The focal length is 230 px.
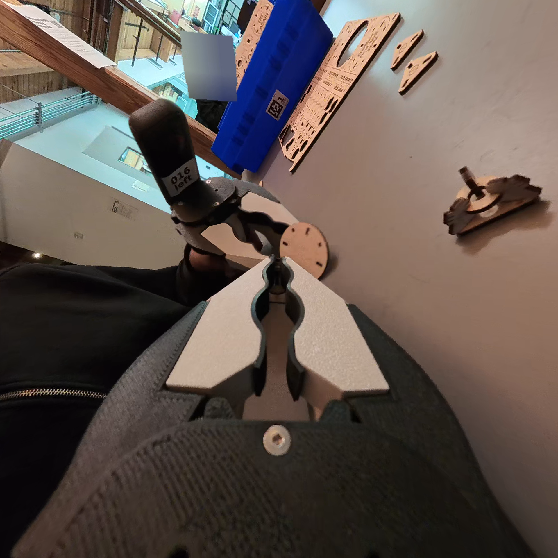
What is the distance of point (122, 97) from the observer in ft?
5.03

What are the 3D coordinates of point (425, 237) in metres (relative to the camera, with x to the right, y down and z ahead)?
(0.083, -0.024, 0.132)

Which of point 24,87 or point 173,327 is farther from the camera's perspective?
point 24,87

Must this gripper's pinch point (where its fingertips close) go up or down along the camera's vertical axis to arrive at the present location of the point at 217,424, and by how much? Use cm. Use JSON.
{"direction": "down", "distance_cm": 4.7}

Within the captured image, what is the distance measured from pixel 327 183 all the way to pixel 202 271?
0.20 meters

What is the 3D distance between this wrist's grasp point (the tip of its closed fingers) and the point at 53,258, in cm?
561.3

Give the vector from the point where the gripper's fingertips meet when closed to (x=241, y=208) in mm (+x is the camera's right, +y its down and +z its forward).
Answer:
(-38, -58, 86)

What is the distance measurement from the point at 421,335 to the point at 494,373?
30mm

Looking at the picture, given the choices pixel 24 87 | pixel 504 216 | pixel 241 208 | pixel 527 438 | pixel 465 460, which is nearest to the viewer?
pixel 465 460

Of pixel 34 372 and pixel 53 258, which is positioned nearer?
pixel 34 372

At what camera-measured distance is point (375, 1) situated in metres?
0.30

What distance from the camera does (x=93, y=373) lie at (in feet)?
0.80

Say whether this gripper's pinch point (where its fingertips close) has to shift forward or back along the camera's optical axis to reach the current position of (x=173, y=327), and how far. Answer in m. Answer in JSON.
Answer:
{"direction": "back", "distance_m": 0.066}

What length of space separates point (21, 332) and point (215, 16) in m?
7.23

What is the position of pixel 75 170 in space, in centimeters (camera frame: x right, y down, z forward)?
(-302.0, -161.2, 346.8)

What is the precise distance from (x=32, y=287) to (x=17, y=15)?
79.72 inches

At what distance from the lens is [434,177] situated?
14.1 centimetres

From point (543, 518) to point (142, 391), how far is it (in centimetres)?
12.2

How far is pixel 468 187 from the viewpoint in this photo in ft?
0.36

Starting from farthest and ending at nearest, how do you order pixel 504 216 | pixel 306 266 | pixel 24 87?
pixel 24 87 > pixel 306 266 > pixel 504 216

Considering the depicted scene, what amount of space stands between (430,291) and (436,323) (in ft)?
0.06

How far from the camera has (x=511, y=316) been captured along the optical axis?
0.297ft

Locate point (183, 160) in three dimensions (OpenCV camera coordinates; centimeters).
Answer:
(-9.2, -11.4, 22.5)

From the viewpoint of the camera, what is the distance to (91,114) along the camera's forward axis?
4428 millimetres

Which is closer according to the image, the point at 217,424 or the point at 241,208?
the point at 217,424

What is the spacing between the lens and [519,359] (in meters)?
0.09

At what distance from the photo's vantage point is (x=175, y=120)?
19.1 cm
